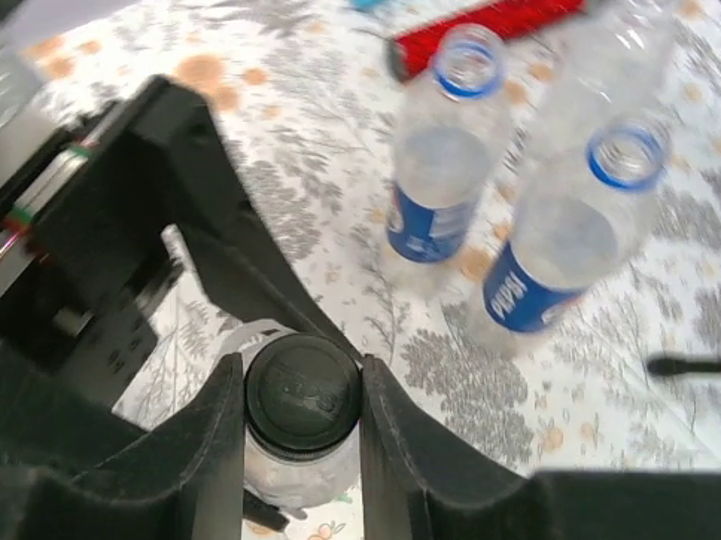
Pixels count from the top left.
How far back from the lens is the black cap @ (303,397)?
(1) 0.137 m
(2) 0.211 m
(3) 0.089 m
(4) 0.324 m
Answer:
(1)
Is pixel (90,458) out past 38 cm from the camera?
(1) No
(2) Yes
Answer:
(1)
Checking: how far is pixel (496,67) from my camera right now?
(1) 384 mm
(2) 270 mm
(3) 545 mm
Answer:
(2)
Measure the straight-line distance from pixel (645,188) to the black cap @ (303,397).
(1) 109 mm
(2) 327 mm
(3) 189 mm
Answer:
(3)
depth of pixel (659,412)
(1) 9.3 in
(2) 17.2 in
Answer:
(2)
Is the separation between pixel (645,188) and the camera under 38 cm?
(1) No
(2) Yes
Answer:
(2)
